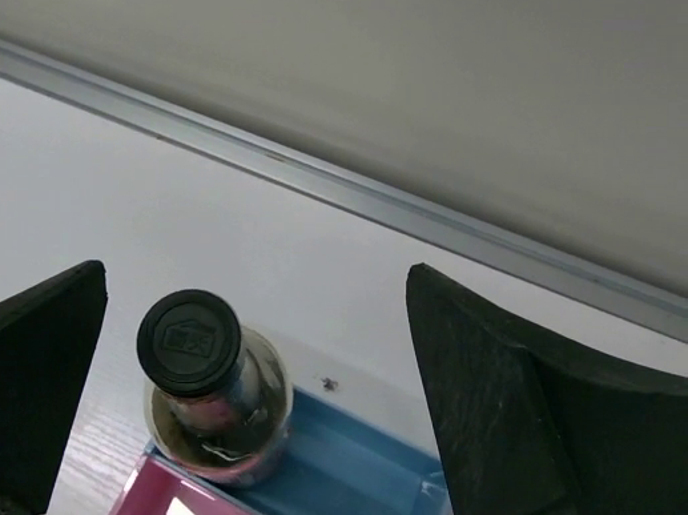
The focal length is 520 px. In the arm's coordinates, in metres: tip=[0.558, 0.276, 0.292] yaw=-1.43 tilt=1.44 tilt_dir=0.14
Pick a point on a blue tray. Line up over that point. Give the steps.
Blue tray: pixel (346, 477)
Spot straight below the gripper: (259, 360)
Error right in the image ≈ 0.057 m
Error up in the image ≈ -0.027 m
Image right, in the arm's axes = (cos(yaw), sin(yaw)) = (cos(-1.43), sin(-1.43)) = (0.140, -0.990)
Image up, in the arm's axes = (-sin(yaw), cos(yaw)) = (0.990, 0.140)
Move = error right * image right + error up * image up = 0.057 * (0.140, -0.990) + (-0.027) * (0.990, 0.140) = (-0.019, -0.060) m
Goal = tip + move = (0.558, 0.276) + (-0.019, -0.060) = (0.539, 0.216) m
Distance to move = sqrt((-0.019)^2 + (-0.060)^2) = 0.063 m
Already lined up (within 0.02 m)? 0.063 >= 0.02, so no
